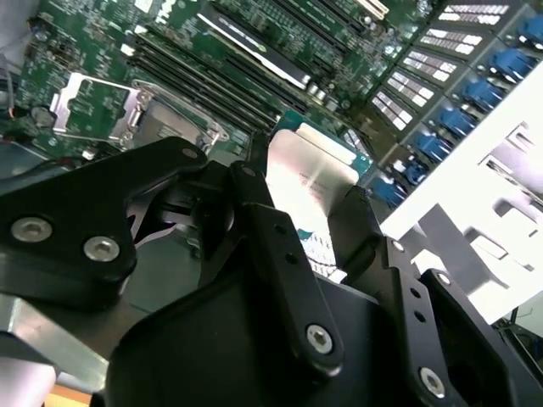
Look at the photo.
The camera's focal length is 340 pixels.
what's the gap in depth from point (93, 315) to point (490, 58)
Answer:
13.0 cm
Range to point (221, 293)?
Answer:
7.4 cm
Which of point (335, 175) and point (198, 312) is at the front, depth-wise?
Answer:
Point (198, 312)
camera to point (92, 303) distance pls
Answer:
6.4 cm
What is the distance between the camera and point (352, 173)?
Answer:
14.7 cm
